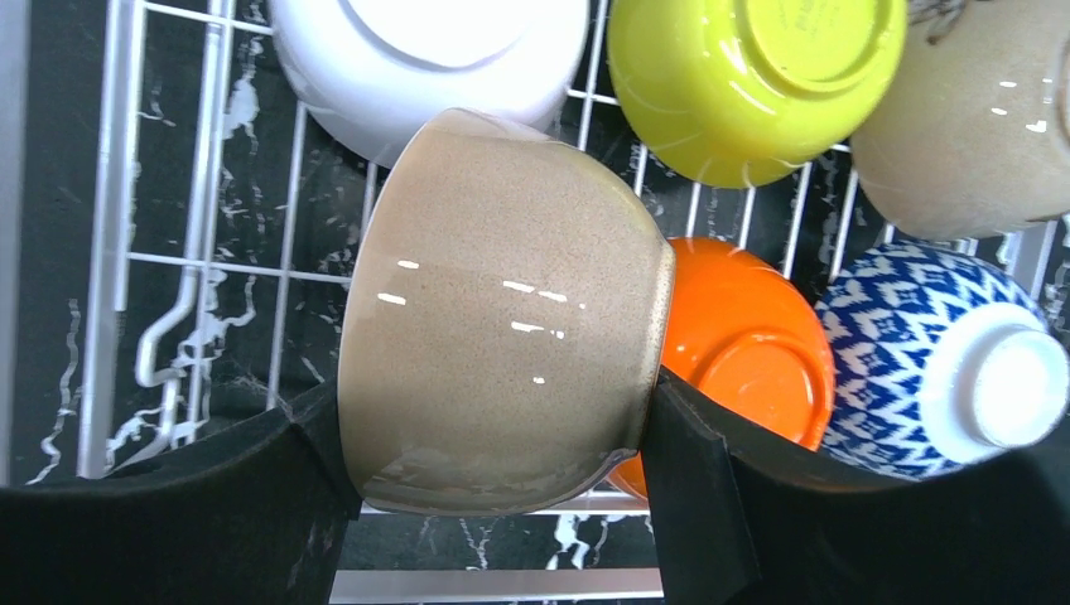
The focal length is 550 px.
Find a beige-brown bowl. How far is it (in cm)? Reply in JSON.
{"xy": [510, 290], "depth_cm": 10.6}
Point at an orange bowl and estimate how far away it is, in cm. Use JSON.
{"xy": [748, 352], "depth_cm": 18.7}
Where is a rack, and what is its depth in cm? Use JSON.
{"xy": [179, 396], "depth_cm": 23.9}
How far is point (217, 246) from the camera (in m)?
0.235
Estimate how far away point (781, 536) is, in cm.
6.5
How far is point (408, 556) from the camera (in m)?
0.273
